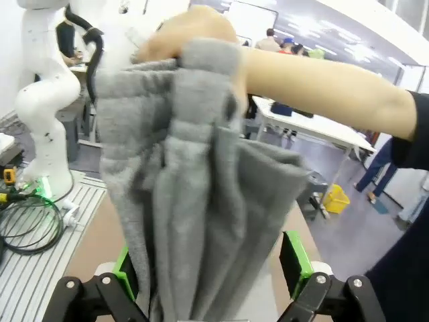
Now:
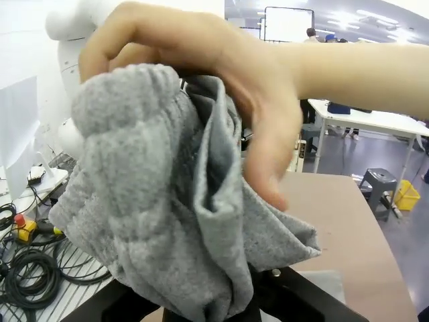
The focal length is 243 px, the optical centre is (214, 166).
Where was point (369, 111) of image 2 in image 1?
[311, 116]
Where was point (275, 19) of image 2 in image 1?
[239, 14]
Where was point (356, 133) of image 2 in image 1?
[294, 134]
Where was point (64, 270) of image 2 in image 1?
[7, 239]
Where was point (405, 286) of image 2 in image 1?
hidden
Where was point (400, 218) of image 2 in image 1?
[327, 219]
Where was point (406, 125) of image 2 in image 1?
[345, 135]
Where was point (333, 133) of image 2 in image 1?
[271, 131]
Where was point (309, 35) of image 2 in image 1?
[268, 34]
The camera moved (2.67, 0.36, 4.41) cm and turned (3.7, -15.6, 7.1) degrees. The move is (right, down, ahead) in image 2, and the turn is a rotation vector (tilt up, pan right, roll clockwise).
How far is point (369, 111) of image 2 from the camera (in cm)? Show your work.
In image 1: (311, 116)
Lens distortion: too large to triangulate
Depth ≈ 184.6 cm
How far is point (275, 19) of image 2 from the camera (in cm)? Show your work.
In image 1: (239, 14)
Lens distortion: too large to triangulate
Depth ≈ 376.2 cm
